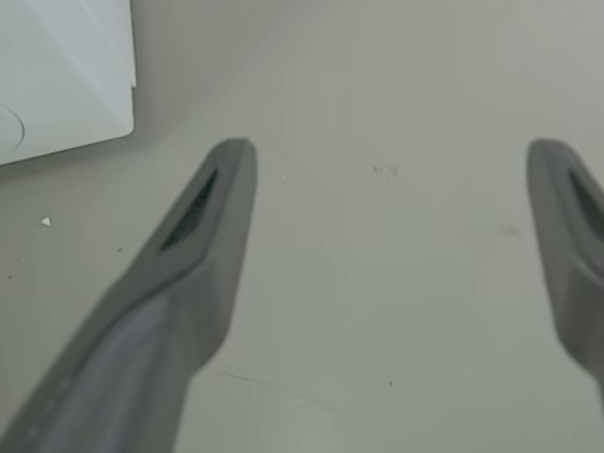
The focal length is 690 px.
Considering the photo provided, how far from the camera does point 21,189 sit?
1.799 ft

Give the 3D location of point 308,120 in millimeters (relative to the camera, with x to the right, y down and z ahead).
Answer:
(5, -83, 535)

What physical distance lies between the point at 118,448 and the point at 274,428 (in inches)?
15.83

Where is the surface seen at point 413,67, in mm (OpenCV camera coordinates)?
(88, -127, 538)

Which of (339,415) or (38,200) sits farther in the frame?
(38,200)

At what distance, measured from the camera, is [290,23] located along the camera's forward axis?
0.571 metres

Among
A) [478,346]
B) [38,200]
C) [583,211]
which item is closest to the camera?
[583,211]

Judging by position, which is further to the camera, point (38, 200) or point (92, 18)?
point (38, 200)

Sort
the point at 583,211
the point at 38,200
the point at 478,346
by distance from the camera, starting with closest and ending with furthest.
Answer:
the point at 583,211
the point at 478,346
the point at 38,200

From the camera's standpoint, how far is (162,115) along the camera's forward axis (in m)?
0.555

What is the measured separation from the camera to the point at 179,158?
539 millimetres

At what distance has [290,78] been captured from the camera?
55.1 cm

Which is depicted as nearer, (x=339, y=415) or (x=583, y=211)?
(x=583, y=211)

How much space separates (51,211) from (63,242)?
0.091ft

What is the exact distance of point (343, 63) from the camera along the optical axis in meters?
0.548

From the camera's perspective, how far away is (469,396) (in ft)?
1.462

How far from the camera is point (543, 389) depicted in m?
0.440

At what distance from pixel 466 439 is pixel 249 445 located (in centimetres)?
13.4

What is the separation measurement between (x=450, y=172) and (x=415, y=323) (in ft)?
0.372

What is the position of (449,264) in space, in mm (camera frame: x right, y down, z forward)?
(101, 26, 477)

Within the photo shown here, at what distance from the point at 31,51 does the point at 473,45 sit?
1.062 ft

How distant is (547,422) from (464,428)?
5.1 centimetres

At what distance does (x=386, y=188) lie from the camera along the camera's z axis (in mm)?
505
